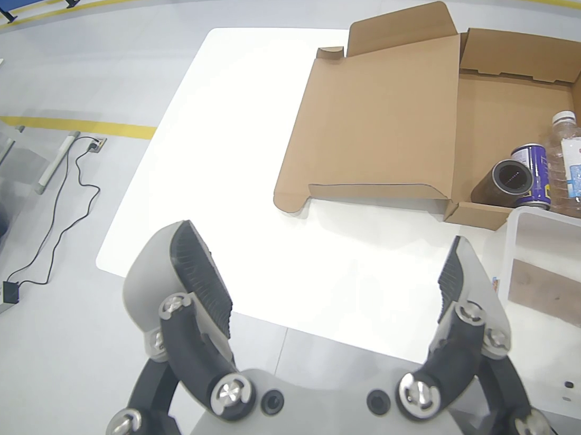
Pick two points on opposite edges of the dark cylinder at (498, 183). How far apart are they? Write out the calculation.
Actual size ≈ 4.7 cm
Edges: (488, 173), (515, 200)
Apparent size = √((515 − 488)² + (200 − 173)²) = 38 px
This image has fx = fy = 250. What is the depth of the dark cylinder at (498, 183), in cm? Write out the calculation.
Distance from the camera = focal length × actual size ÷ apparent size = 250 × 4.7 ÷ 38 = 30.9 cm
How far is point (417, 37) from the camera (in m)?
0.424
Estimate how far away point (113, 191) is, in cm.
146.9
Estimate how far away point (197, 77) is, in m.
0.550
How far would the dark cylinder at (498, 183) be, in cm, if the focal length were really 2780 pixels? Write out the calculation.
Distance from the camera = focal length × actual size ÷ apparent size = 2780 × 4.7 ÷ 38 = 343.8 cm
